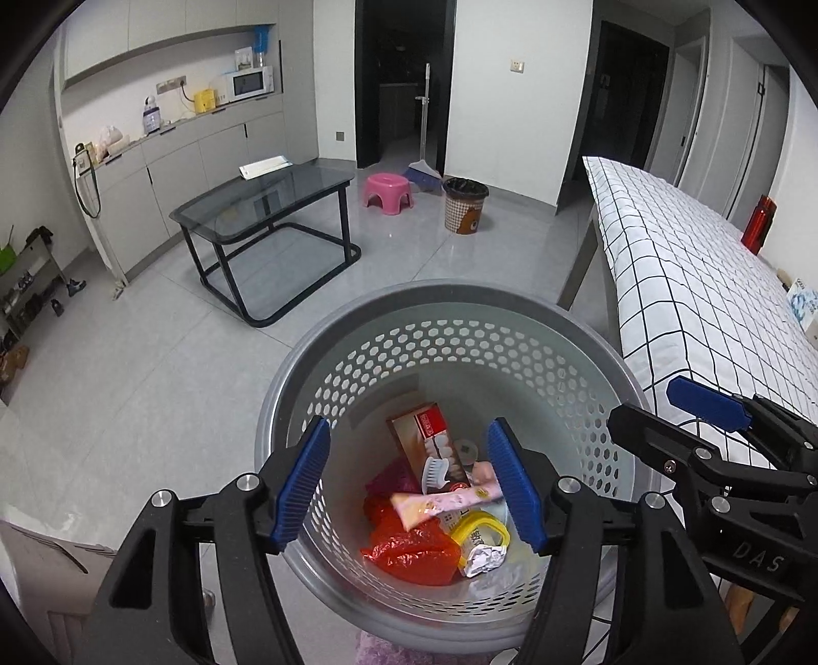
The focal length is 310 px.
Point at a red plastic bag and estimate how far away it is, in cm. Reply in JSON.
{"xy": [409, 550], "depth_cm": 23.6}
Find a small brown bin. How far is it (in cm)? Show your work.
Position in the image: (463, 205)
Endpoints: (444, 201), (482, 211)
Span in pixels = √((482 − 444)² + (211 − 201)²) = 39 px
Physical span ≈ 21.3 cm
Distance from the camera = focal length × physical span / span in pixels = 310 × 21.3 / 39 = 169.3 cm
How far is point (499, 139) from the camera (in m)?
1.850
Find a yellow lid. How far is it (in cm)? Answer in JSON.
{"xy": [480, 533], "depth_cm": 29.8}
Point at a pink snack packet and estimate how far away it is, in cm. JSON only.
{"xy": [444, 502], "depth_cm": 27.8}
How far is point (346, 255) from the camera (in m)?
1.429
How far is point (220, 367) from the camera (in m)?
1.047
